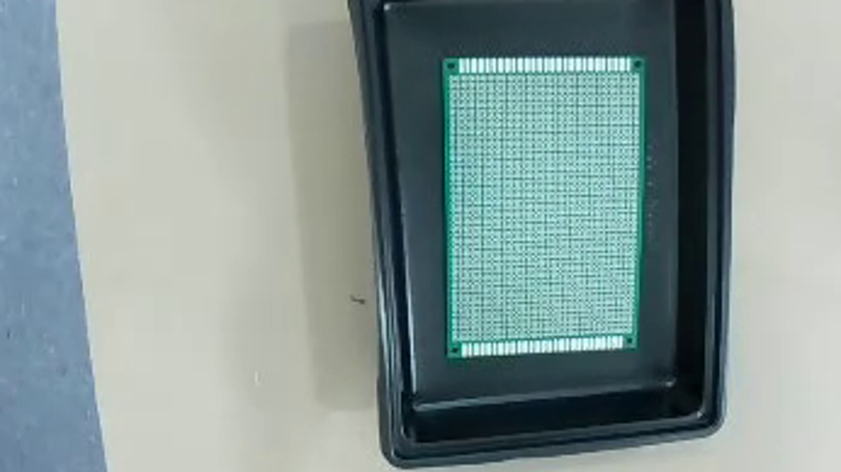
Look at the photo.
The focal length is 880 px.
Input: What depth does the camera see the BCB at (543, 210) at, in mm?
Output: About 338 millimeters.
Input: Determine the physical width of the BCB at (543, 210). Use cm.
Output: About 7.9 centimeters.
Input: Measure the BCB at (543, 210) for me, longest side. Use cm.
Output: About 11.8 centimeters.
